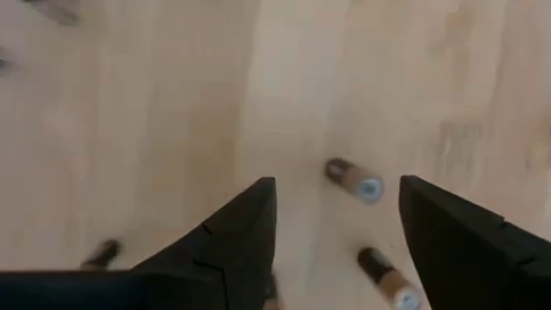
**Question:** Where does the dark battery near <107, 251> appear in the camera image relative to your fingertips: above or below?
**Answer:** below

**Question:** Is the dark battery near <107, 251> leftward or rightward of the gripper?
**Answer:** left

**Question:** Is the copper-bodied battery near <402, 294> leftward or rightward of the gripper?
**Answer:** right

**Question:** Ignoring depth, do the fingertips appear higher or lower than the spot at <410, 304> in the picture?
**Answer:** higher

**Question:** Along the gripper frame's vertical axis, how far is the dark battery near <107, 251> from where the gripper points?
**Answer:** down by 59 millimeters

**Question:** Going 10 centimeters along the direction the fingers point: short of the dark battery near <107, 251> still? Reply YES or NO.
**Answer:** NO

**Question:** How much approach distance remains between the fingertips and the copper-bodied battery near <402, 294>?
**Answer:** about 19 millimeters

